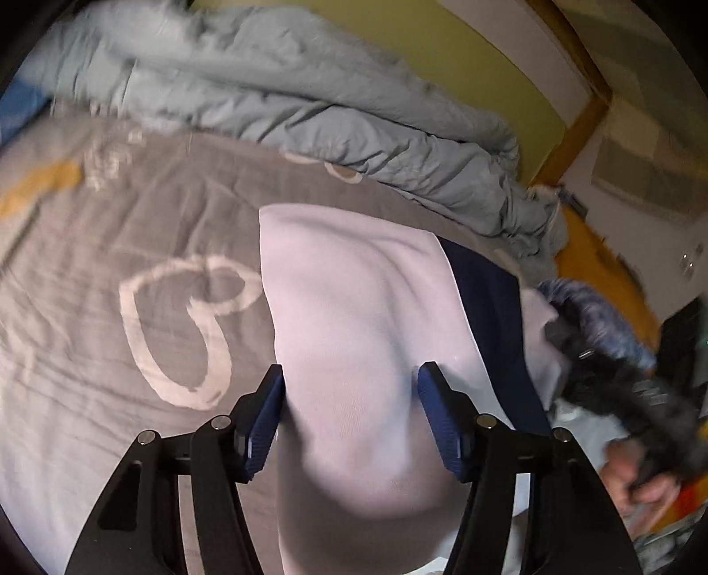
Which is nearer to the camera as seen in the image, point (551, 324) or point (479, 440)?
point (479, 440)

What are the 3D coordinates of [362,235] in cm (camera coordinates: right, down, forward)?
(0.6, -4.2, 18.0)

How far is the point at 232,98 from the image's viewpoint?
30.7 cm

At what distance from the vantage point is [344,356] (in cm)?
12.1

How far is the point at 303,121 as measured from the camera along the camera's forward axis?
375 mm

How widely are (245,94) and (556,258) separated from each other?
92.9cm

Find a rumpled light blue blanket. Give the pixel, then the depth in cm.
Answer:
(310, 115), 37.4 cm

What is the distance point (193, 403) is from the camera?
4.97 inches

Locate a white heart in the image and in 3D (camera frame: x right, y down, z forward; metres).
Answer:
[186,327], at (-0.110, 0.020, 0.155)

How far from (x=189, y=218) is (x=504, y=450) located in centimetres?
29.9

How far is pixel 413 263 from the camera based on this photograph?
0.174m

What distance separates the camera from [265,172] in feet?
1.123

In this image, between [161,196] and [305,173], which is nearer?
[161,196]

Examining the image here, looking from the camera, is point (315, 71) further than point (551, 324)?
Yes

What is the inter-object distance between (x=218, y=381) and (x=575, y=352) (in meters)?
0.235

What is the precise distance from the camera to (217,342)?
0.160m

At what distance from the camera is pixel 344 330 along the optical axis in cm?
12.9

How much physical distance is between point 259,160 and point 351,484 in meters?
0.403

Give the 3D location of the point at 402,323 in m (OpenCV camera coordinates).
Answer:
(0.026, 0.014, 0.145)

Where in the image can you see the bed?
(89, 336)
